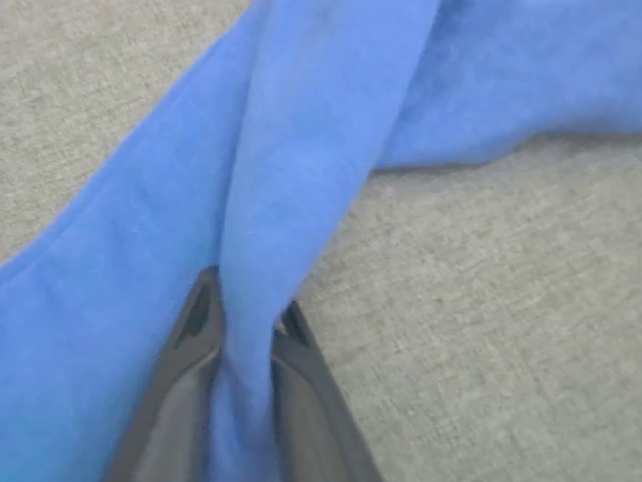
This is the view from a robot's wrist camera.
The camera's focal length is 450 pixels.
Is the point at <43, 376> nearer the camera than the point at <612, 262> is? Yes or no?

Yes.

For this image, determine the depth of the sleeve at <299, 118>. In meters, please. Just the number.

0.091

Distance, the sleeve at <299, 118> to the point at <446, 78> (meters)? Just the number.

0.041

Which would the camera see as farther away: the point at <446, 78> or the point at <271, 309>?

point at <446, 78>

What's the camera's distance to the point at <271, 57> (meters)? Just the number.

0.099

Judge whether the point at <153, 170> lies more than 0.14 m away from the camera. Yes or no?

No.

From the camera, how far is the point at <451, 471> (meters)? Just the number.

0.099

